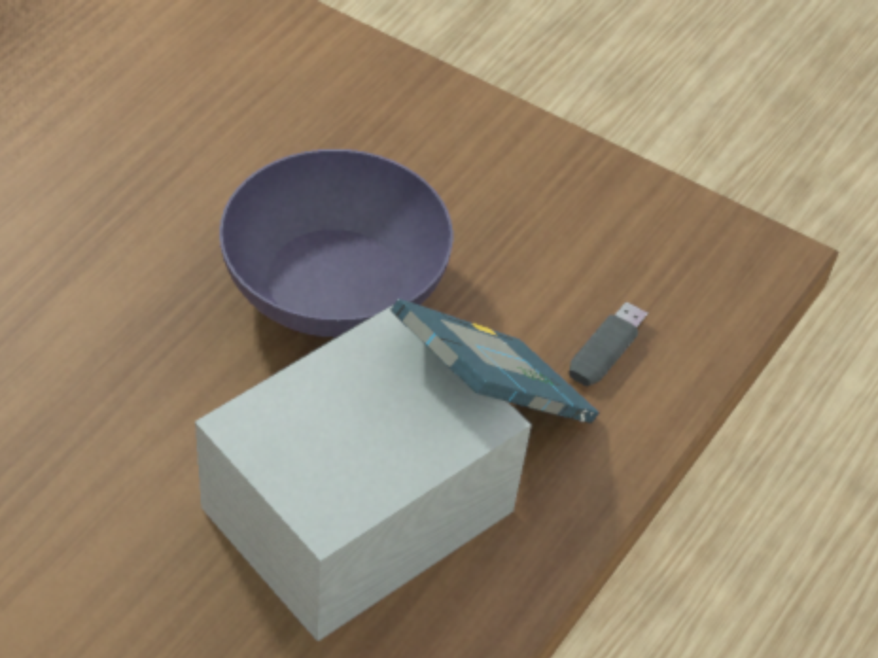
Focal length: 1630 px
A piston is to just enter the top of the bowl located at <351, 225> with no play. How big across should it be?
About 4.2 in
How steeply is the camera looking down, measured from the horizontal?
About 50°
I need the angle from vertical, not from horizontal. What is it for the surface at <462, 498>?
About 0°
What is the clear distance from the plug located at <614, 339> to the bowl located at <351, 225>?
About 2.8 in
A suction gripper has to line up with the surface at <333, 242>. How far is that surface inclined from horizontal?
About 0°
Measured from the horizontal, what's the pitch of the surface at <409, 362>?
About 0°
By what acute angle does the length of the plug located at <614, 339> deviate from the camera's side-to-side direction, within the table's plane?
About 56°
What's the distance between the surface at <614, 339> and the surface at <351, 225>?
About 5.6 in
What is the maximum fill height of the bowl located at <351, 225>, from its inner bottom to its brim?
About 1.3 in
